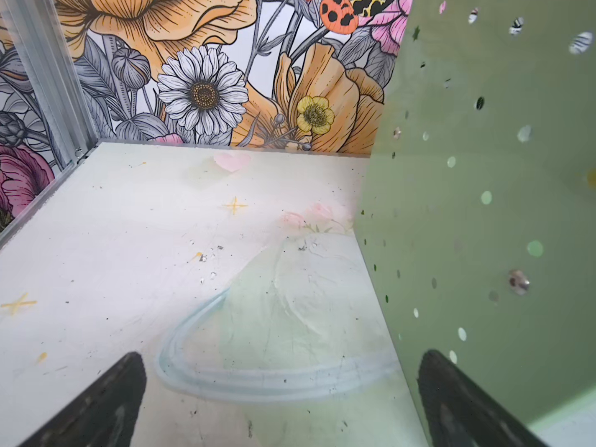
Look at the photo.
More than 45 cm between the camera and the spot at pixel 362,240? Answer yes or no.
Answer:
No
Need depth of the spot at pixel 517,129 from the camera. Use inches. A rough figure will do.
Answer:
Depth: 5 in.
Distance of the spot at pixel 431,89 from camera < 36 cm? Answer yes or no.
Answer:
Yes
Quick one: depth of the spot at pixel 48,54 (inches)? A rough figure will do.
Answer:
13 in, roughly.
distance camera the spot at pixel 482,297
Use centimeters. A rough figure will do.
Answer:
I'd estimate 14 cm.
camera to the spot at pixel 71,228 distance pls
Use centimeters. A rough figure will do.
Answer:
The camera is 27 cm from the spot at pixel 71,228.
